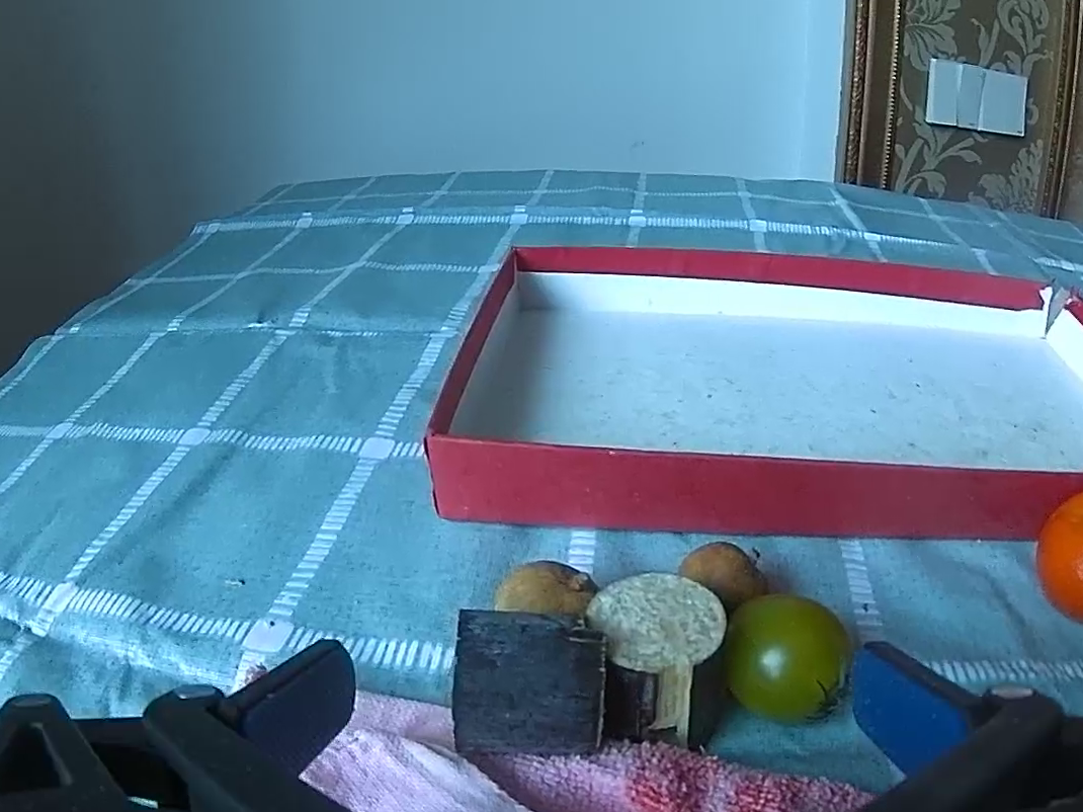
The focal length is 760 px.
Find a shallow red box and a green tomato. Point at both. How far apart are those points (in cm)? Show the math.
Shallow red box: at (616, 386), depth: about 32.9 cm
Green tomato: at (785, 651), depth: about 17.5 cm
Offset in the image plane: about 8.7 cm
Depth offset = 32.9 - 17.5 = 15.4 cm
Total distance = sqrt(offset in the image plane^2 + depth offset^2) = sqrt(8.7^2 + 15.4^2) = 17.7 cm
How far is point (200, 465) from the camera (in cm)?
28.4
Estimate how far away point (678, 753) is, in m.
0.168
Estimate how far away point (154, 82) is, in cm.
72.4
